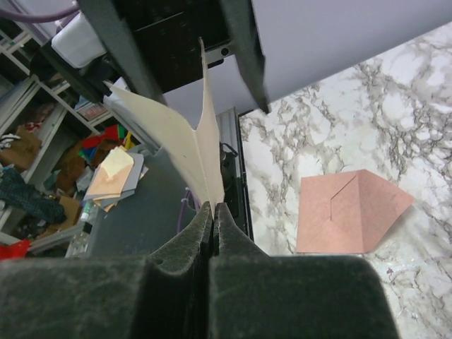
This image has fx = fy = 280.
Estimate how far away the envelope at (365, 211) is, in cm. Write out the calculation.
Real span ~ 17.4 cm
Edge pixels: (299, 211), (403, 211)
Span in pixels = 403 - 299 = 104 px
Depth = focal length * real span / span in pixels = 280 * 17.4 / 104 = 46.8 cm
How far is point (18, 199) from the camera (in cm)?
175.8
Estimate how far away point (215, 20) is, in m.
0.205
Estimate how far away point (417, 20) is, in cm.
68.2
